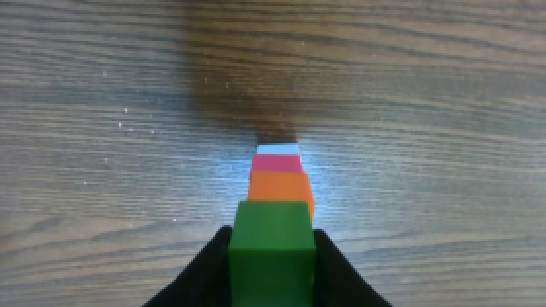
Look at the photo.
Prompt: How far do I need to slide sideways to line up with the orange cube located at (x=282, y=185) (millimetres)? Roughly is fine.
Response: right: 3

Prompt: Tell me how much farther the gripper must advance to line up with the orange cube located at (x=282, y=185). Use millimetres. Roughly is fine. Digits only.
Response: 20

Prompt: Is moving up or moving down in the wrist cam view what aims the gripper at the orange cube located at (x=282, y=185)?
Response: up

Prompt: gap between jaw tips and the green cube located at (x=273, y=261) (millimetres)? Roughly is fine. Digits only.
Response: 22

